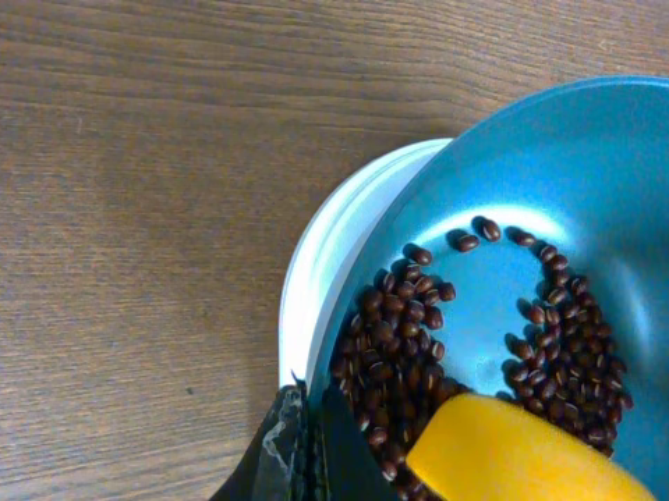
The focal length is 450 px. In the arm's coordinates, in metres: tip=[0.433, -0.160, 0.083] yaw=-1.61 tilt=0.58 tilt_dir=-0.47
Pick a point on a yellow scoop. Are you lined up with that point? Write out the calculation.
Yellow scoop: at (488, 454)
Where the gripper would land: (257, 348)
Offset right in the picture ≈ 0.046 m
Offset up in the picture ≈ -0.014 m
Picture right, in the arm's axes = (cos(yaw), sin(yaw)) = (cos(-1.61), sin(-1.61)) = (-0.039, -0.999)
Picture up, in the arm's axes = (-sin(yaw), cos(yaw)) = (0.999, -0.039)
Move = offset right · picture right + offset up · picture up = 0.046 · (-0.039, -0.999) + (-0.014) · (0.999, -0.039) = (-0.016, -0.045) m
Target = tip + move = (0.433, -0.160) + (-0.016, -0.045) = (0.417, -0.205) m
Distance to move = √((-0.016)² + (-0.045)²) = 0.048 m
Lined up (within 0.02 m)? 0.048 ≥ 0.02, so no
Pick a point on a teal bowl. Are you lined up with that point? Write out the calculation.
Teal bowl: at (615, 164)
Where the gripper would land: (257, 348)
Offset right in the picture ≈ 0.104 m
Offset up in the picture ≈ 0.066 m
Picture right, in the arm's axes = (cos(yaw), sin(yaw)) = (cos(-1.61), sin(-1.61)) = (-0.039, -0.999)
Picture up, in the arm's axes = (-sin(yaw), cos(yaw)) = (0.999, -0.039)
Move = offset right · picture right + offset up · picture up = 0.104 · (-0.039, -0.999) + 0.066 · (0.999, -0.039) = (0.062, -0.106) m
Target = tip + move = (0.433, -0.160) + (0.062, -0.106) = (0.495, -0.266) m
Distance to move = √(0.062² + (-0.106)²) = 0.123 m
Lined up (within 0.02 m)? 0.123 ≥ 0.02, so no
